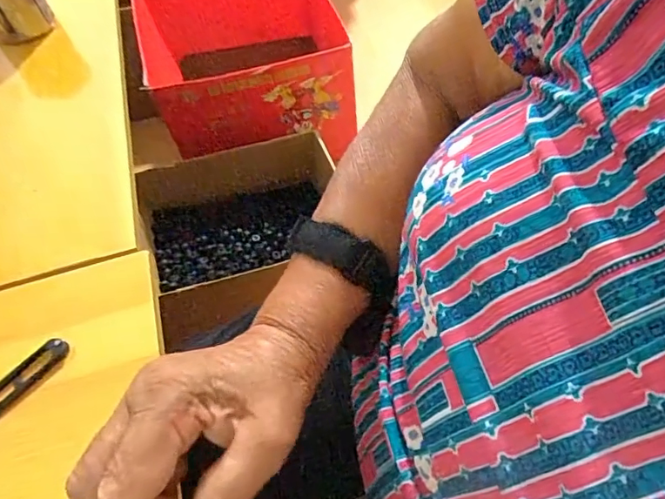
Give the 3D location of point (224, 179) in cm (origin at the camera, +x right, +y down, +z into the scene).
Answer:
(-19.3, -13.0, 91.4)

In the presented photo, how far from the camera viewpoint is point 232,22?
1187 mm

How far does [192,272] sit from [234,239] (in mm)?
89

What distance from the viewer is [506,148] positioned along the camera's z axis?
0.198 metres

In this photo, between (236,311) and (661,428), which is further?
(236,311)

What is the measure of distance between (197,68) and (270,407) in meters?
1.115

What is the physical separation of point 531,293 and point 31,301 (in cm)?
42.0

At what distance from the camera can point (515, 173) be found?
0.189 metres

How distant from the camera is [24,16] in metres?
0.640

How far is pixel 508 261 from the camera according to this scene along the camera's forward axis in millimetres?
184

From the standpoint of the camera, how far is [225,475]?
0.761ft

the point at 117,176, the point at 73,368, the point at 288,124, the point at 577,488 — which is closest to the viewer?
the point at 577,488

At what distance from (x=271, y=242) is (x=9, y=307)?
0.497m

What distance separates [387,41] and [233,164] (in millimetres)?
1114

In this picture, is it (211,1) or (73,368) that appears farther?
(211,1)

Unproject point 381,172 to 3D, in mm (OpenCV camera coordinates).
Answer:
(31, -48, 300)

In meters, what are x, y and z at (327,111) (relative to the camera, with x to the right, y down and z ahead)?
(-0.007, -0.276, 0.964)

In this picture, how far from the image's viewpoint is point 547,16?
19.1 centimetres

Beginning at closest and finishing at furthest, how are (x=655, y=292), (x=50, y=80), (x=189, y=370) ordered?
1. (x=655, y=292)
2. (x=189, y=370)
3. (x=50, y=80)

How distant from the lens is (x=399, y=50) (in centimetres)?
183.3

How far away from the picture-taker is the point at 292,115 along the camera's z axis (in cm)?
94.5

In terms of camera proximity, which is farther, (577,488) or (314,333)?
(314,333)

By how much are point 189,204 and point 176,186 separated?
45mm
